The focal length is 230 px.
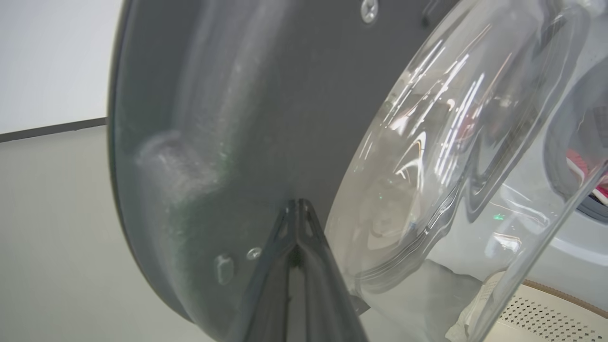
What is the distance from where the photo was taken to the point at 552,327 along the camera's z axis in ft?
1.460

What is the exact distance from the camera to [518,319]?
0.468 meters

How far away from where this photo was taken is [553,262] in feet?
1.372

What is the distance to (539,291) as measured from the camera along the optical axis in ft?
1.439
